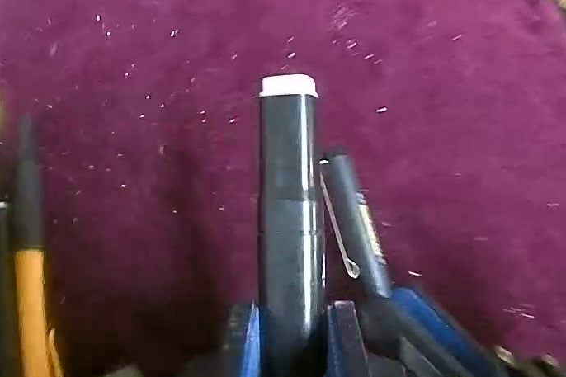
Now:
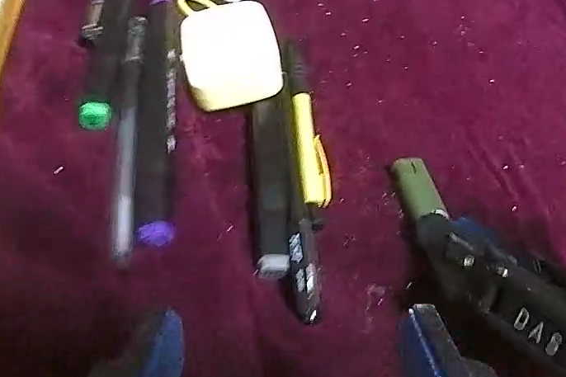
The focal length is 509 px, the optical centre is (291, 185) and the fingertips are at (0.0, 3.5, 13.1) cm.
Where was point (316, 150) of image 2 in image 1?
[50, 361]
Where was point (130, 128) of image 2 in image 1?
out of view
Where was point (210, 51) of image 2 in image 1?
out of view
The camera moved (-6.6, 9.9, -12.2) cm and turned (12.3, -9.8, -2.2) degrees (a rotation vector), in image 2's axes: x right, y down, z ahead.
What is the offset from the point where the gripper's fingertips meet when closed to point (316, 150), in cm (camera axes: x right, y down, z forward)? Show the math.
Same point in image 1: (50, 361)
Lens distortion: noticeable, but triangulation still works here
Without the rotation = (50, 361) rotated by (-12.3, 9.8, 2.2) degrees = (123, 470)
Shift in y = 470 - 150 = 320 px
Pixels from centre = 470 - 185 = 285 px
Depth = (focal length × move down - pixels from centre × move ahead) / shift = (509 × 9.9 - 285 × (-12.2)) / 320 = (5039.1 - (-3477)) / 320 = 8516.1 / 320 = 26.6 cm
Right of the camera = (x - centre x) × depth / focal length = (316 - 291) × 26.6 / 509 = 1.3 cm
Down from the camera = (y - centre y) × depth / focal length = (150 - 185) × 26.6 / 509 = -1.8 cm
Offset = (right, down, depth) - fingertips = (1.3, -1.8, 26.6) - (0.0, 3.5, 13.1) = (1.3, -5.3, 13.5) cm
Between the fingers? no
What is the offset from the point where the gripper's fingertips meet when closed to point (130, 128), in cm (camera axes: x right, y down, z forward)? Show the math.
Same point in image 1: out of view, so can't triangulate
Depth ≈ 22.0 cm
Right of the camera ≈ -7.2 cm
Down from the camera ≈ -2.6 cm
Offset = (right, down, depth) - fingertips = (-7.2, -2.6, 22.0) - (0.0, 3.5, 13.1) = (-7.2, -6.1, 8.9) cm
Between the fingers? no
